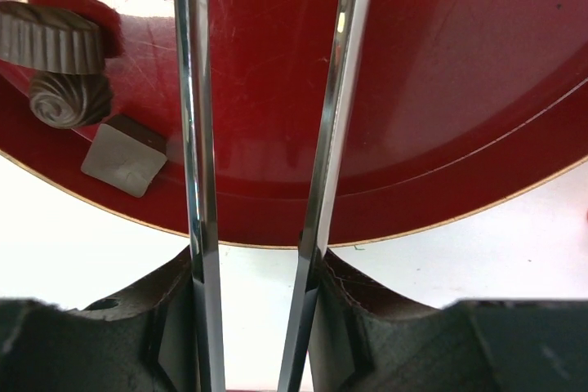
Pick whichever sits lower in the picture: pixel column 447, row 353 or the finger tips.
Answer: pixel column 447, row 353
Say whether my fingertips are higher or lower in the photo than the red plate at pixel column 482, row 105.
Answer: lower
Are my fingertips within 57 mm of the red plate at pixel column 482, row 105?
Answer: no
